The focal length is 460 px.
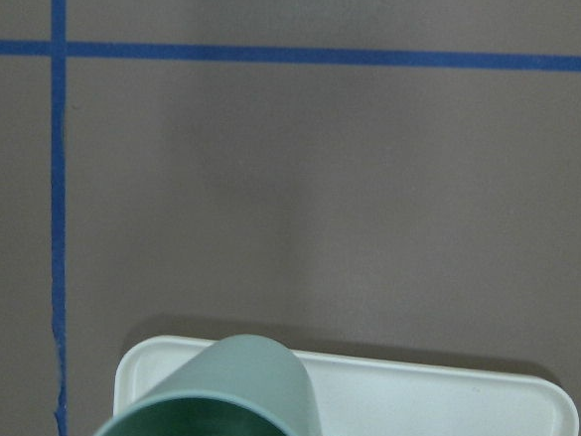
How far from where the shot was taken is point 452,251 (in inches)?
12.21

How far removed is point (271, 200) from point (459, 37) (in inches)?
6.28

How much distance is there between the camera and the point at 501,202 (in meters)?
0.31

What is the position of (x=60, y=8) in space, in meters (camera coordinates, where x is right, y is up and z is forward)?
(-0.151, 0.138, 0.298)

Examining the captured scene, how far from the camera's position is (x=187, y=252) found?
12.37 inches

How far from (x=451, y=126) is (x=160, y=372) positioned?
0.850 ft

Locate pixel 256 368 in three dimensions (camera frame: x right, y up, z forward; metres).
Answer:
(-0.013, -0.057, 0.172)

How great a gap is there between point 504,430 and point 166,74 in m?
0.33

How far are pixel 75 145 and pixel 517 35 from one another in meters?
0.30

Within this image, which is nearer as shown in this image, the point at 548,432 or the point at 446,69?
the point at 446,69

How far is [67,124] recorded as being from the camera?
0.31 metres

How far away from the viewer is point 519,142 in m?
0.30

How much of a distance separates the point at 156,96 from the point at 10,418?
0.26 metres

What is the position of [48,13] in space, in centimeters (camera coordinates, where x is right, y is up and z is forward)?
(-15.9, 13.5, 29.8)

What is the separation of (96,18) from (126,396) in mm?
258

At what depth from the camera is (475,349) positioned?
317 mm

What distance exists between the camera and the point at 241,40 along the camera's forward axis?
0.30 metres

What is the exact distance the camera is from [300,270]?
1.030ft

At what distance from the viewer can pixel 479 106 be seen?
299mm
